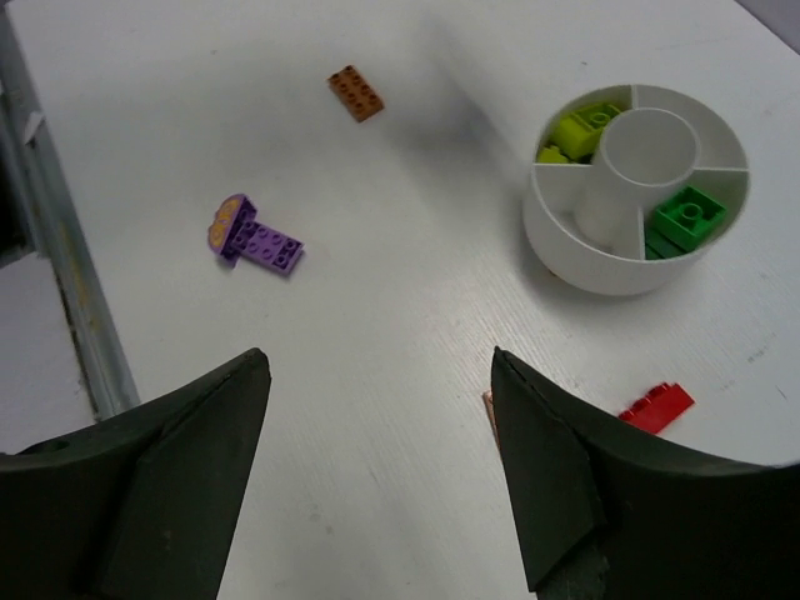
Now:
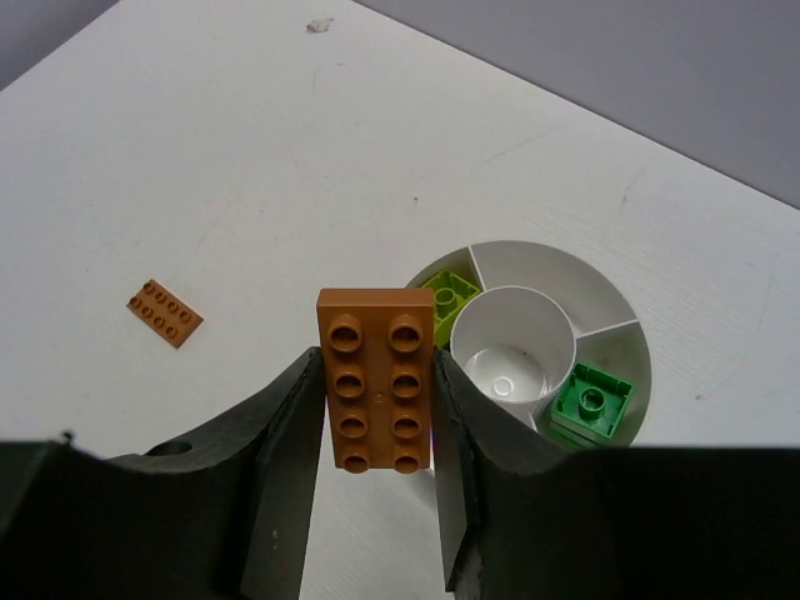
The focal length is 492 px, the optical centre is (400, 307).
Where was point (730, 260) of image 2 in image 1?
out of view
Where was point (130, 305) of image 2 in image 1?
[331, 79]
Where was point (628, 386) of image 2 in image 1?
[721, 208]
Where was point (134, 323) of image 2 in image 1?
[331, 95]
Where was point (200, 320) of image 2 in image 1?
[382, 107]
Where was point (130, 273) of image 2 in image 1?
[334, 56]
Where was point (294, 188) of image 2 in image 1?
[485, 26]
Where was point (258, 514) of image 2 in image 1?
on the gripper
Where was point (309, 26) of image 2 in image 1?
out of view
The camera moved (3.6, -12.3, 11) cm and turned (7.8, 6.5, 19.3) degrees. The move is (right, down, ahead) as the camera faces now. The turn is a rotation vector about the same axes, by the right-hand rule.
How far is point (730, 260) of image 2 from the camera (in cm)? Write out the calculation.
Match in image 1: out of view, so can't triangulate
Depth: about 36.9 cm
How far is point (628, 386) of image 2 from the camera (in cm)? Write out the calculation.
Match in image 1: (721, 208)
Lens distortion: small
Corrected for the turn = (721, 208) rotated by (-7.8, -6.5, -19.3) degrees = (605, 196)
Disparity in y = 196 - 386 = -190 px
Pixels from centre = 196 - 307 = -111 px
Depth = (focal length * move down - pixels from centre * move ahead) / disparity = (492 * (-12.3) - (-111) * 11) / (-190) = (-6051.6 - (-1221)) / (-190) = -4830.6 / (-190) = 25.4 cm
